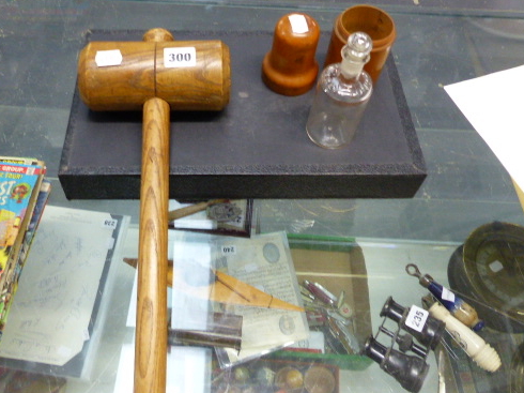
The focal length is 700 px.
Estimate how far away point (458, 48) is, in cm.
127.0
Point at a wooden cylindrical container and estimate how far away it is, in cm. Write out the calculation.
Location: (369, 27)
Edge pixels: (332, 30), (394, 40)
Apparent size = sqrt((394 - 332)**2 + (40 - 30)**2) = 63 px
Physical size ~ 8.6 cm
Distance = focal length * physical size / apparent size = 700 * 8.6 / 63 = 95.6 cm
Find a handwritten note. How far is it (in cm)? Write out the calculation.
Location: (59, 286)
Edge pixels: (31, 360), (87, 211)
Apparent size = sqrt((87 - 31)**2 + (360 - 211)**2) = 159 px
Physical size ~ 24.1 cm
Distance = focal length * physical size / apparent size = 700 * 24.1 / 159 = 106.1 cm
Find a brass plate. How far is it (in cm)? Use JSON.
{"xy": [507, 271], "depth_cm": 107.1}
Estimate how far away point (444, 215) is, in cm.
114.3
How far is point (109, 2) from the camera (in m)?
1.266
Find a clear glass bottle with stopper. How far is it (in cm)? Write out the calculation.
Location: (341, 95)
Edge pixels: (324, 147), (364, 33)
Apparent size = sqrt((364 - 324)**2 + (147 - 33)**2) = 121 px
Physical size ~ 16.1 cm
Distance = focal length * physical size / apparent size = 700 * 16.1 / 121 = 93.1 cm
